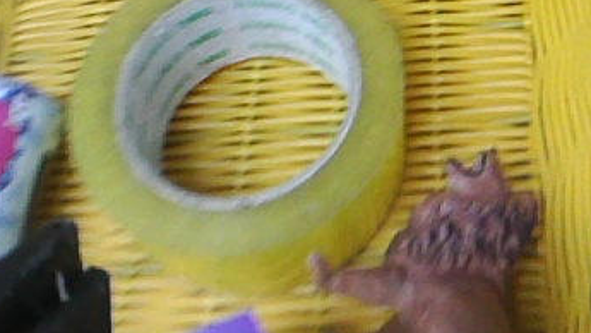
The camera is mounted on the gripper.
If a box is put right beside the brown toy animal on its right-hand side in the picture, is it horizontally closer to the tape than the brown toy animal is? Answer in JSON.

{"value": "no"}

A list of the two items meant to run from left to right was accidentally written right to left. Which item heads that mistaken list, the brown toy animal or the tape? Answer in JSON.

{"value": "the brown toy animal"}

